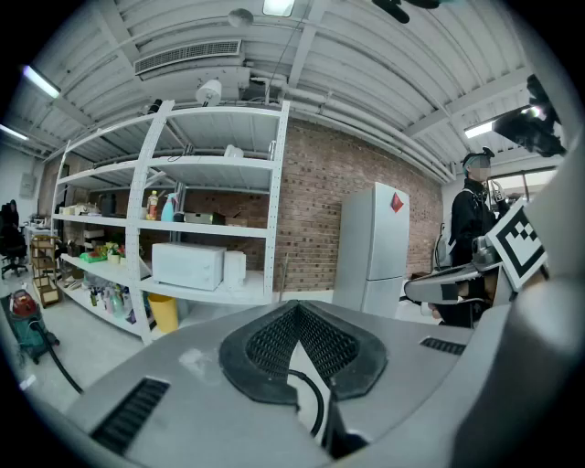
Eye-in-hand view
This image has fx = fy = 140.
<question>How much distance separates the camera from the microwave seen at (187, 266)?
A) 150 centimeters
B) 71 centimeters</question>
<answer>B)</answer>
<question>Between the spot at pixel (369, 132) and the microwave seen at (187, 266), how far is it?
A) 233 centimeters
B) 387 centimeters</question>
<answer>A)</answer>
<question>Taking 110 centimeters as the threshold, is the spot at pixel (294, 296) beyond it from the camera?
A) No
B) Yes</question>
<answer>B)</answer>
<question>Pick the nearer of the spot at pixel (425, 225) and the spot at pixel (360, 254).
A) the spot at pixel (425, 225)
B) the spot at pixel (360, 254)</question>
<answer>B)</answer>
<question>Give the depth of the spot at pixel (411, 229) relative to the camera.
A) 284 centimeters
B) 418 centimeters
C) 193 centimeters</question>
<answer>C)</answer>
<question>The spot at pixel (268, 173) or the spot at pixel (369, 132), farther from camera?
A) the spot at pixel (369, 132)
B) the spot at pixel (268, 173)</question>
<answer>A)</answer>
